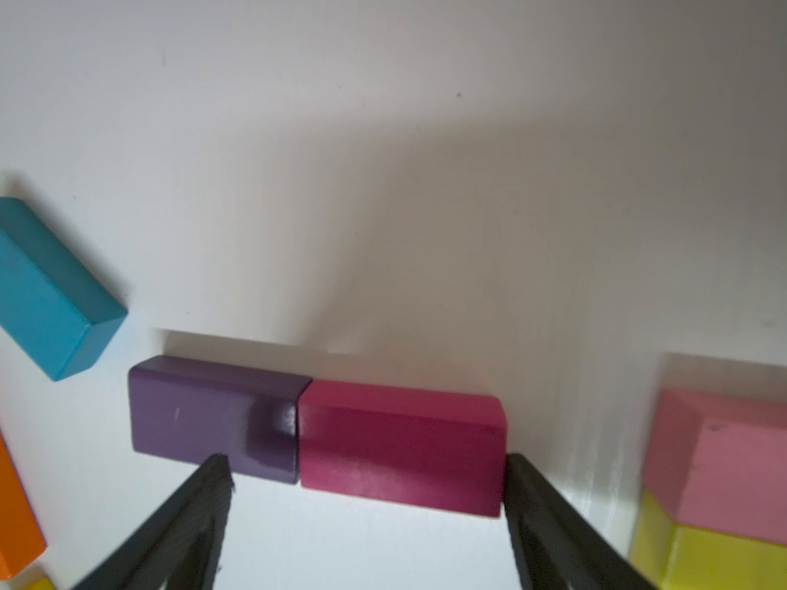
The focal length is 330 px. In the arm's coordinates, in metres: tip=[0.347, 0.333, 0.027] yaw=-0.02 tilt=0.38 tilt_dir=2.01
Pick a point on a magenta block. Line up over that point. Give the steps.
Magenta block: at (388, 443)
Where the gripper would land: (360, 476)
Error right in the picture ≈ 0.008 m
Error up in the picture ≈ 0.011 m
Picture right, in the arm's axes = (cos(yaw), sin(yaw)) = (cos(-0.02), sin(-0.02)) = (1.000, -0.020)
Picture up, in the arm's axes = (-sin(yaw), cos(yaw)) = (0.020, 1.000)
Move = error right * picture right + error up * picture up = 0.008 * (1.000, -0.020) + 0.011 * (0.020, 1.000) = (0.008, 0.011) m
New position = tip + move = (0.347, 0.333) + (0.008, 0.011) = (0.355, 0.344) m
Distance to move = sqrt(0.008^2 + 0.011^2) = 0.014 m
Lined up before moving (within 0.02 m)? 0.014 < 0.02, so yes
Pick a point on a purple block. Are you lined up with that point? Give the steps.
Purple block: at (204, 408)
Where the gripper would land: (360, 476)
Error right in the picture ≈ -0.050 m
Error up in the picture ≈ 0.015 m
Picture right, in the arm's axes = (cos(yaw), sin(yaw)) = (cos(-0.02), sin(-0.02)) = (1.000, -0.020)
Picture up, in the arm's axes = (-sin(yaw), cos(yaw)) = (0.020, 1.000)
Move = error right * picture right + error up * picture up = -0.050 * (1.000, -0.020) + 0.015 * (0.020, 1.000) = (-0.050, 0.016) m
New position = tip + move = (0.347, 0.333) + (-0.050, 0.016) = (0.297, 0.349) m
Distance to move = sqrt((-0.050)^2 + 0.016^2) = 0.052 m
Lined up (within 0.02 m)? 0.052 >= 0.02, so no
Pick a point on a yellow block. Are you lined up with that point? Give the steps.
Yellow block: at (683, 558)
Where the gripper would land: (360, 476)
Error right in the picture ≈ 0.086 m
Error up in the picture ≈ -0.014 m
Picture right, in the arm's axes = (cos(yaw), sin(yaw)) = (cos(-0.02), sin(-0.02)) = (1.000, -0.020)
Picture up, in the arm's axes = (-sin(yaw), cos(yaw)) = (0.020, 1.000)
Move = error right * picture right + error up * picture up = 0.086 * (1.000, -0.020) + (-0.014) * (0.020, 1.000) = (0.086, -0.016) m
New position = tip + move = (0.347, 0.333) + (0.086, -0.016) = (0.433, 0.317) m
Distance to move = sqrt(0.086^2 + (-0.016)^2) = 0.087 m
Lined up (within 0.02 m)? 0.087 >= 0.02, so no
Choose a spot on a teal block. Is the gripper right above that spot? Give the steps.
Teal block: at (17, 268)
Where the gripper would land: (360, 476)
Error right in the picture ≈ -0.116 m
Error up in the picture ≈ 0.055 m
Picture right, in the arm's axes = (cos(yaw), sin(yaw)) = (cos(-0.02), sin(-0.02)) = (1.000, -0.020)
Picture up, in the arm's axes = (-sin(yaw), cos(yaw)) = (0.020, 1.000)
Move = error right * picture right + error up * picture up = -0.116 * (1.000, -0.020) + 0.055 * (0.020, 1.000) = (-0.115, 0.057) m
New position = tip + move = (0.347, 0.333) + (-0.115, 0.057) = (0.232, 0.390) m
Distance to move = sqrt((-0.115)^2 + 0.057^2) = 0.128 m
Lined up (within 0.02 m)? 0.128 >= 0.02, so no
